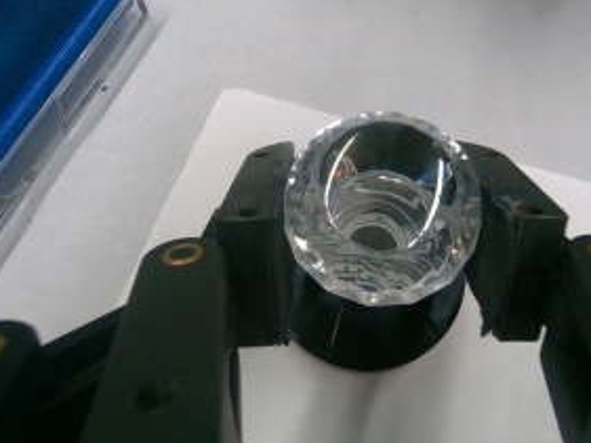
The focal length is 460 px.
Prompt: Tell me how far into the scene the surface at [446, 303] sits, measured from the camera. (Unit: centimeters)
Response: Around 10.7cm.

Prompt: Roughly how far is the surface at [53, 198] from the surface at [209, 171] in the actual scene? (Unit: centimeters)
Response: Around 4.8cm.

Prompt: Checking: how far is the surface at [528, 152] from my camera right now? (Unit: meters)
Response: Around 0.149m.

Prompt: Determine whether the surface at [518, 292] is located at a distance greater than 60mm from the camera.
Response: Yes.

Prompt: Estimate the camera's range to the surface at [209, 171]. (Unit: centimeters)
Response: Around 15.1cm.

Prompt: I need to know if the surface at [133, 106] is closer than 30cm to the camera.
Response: Yes.

